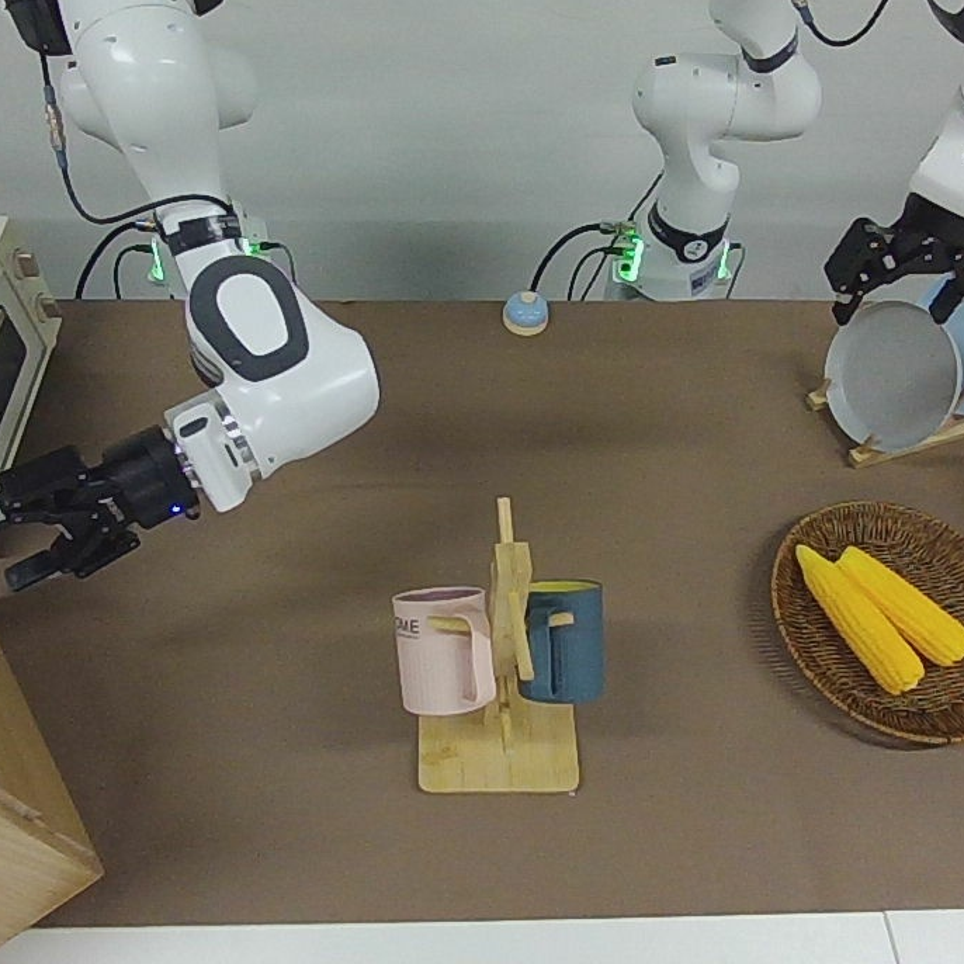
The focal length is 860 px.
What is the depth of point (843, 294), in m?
0.754
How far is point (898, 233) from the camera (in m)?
0.704
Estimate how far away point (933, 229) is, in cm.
67.2
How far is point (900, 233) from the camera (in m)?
0.704
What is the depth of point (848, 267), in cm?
71.8
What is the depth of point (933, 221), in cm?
66.9
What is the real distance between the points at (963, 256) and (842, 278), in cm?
9.2
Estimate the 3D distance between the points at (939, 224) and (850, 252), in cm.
6.8
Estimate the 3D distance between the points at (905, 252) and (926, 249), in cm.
1.5
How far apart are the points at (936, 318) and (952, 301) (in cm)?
2.4
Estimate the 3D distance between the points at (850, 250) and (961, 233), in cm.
8.1
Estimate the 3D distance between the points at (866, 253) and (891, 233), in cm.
2.4
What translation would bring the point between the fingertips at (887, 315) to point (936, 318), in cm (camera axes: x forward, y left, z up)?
-0.3, -4.3, -0.3
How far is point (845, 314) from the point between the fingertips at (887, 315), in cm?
5.1
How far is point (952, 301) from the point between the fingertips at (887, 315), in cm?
5.2
